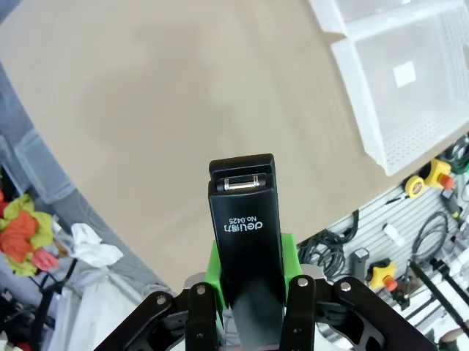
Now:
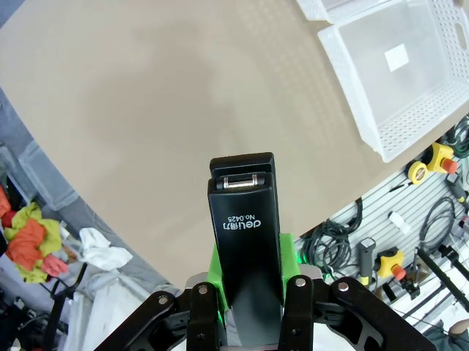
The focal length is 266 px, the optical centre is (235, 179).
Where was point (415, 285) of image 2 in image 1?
[405, 297]
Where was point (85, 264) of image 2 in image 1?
[75, 259]
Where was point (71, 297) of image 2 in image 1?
[59, 292]
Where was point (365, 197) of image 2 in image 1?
[362, 208]
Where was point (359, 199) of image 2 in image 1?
[356, 210]
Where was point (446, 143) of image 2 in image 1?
[444, 159]
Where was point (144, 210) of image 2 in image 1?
[145, 211]
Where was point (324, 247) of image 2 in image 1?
[318, 255]
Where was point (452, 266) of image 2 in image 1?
[443, 279]
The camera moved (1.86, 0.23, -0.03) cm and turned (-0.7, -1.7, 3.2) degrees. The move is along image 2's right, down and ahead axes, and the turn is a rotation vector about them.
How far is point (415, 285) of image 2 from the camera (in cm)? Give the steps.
Match in image 1: (405, 297)
Lens distortion: too large to triangulate
Estimated depth ~ 74.8 cm
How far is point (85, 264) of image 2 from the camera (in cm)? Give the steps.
Match in image 1: (75, 259)
Lens distortion: too large to triangulate
Estimated depth ~ 140.0 cm
